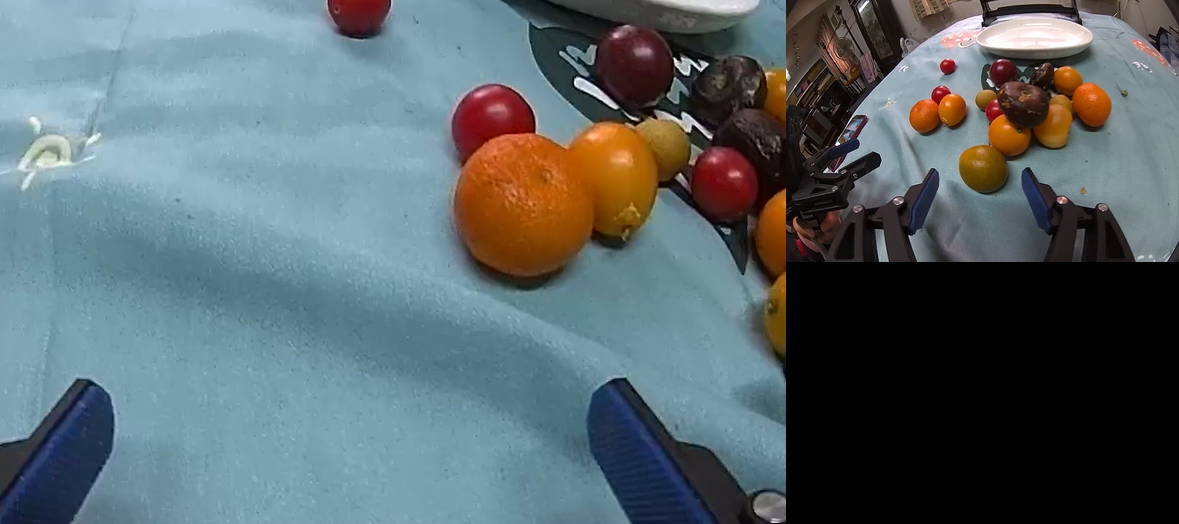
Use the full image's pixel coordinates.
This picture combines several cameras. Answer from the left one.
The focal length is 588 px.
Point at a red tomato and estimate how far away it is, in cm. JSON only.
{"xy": [492, 118], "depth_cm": 19.9}
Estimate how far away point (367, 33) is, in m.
0.271
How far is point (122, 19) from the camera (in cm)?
26.2
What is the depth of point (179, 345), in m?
0.153
